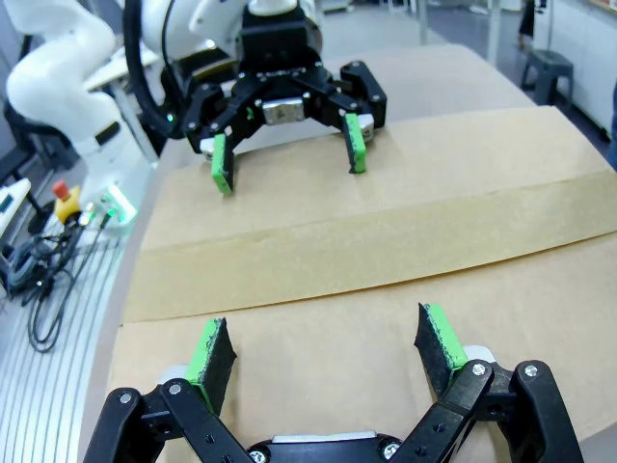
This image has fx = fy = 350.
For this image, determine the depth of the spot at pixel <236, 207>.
23.9 centimetres
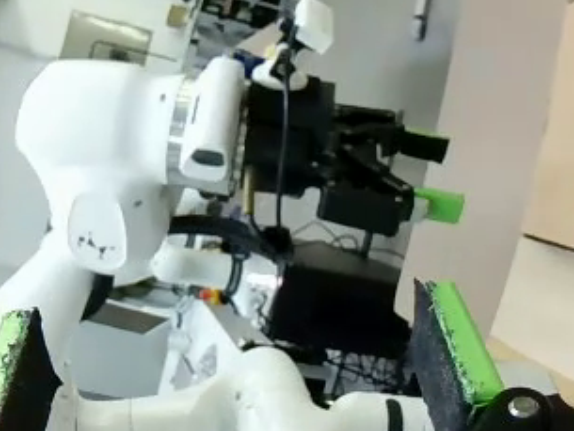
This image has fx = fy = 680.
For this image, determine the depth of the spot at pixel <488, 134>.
90.6 centimetres
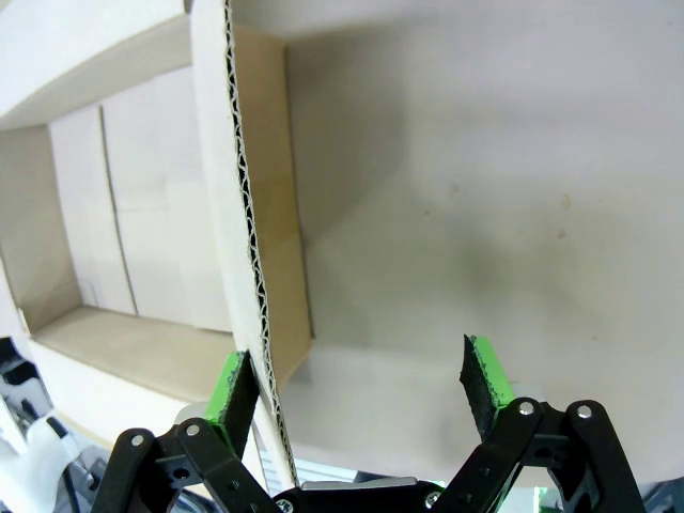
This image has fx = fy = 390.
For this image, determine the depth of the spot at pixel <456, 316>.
28.0 centimetres
